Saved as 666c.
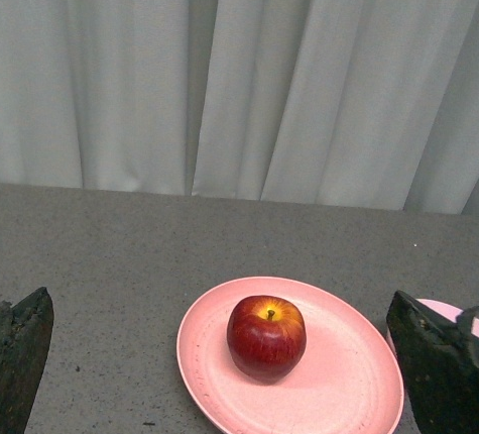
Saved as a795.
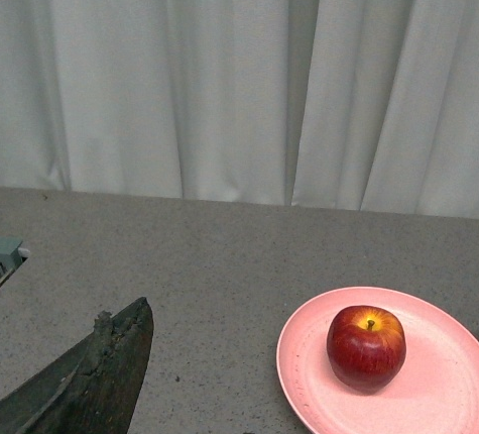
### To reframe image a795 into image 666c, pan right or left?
Right.

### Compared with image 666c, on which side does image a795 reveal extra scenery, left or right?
Left.

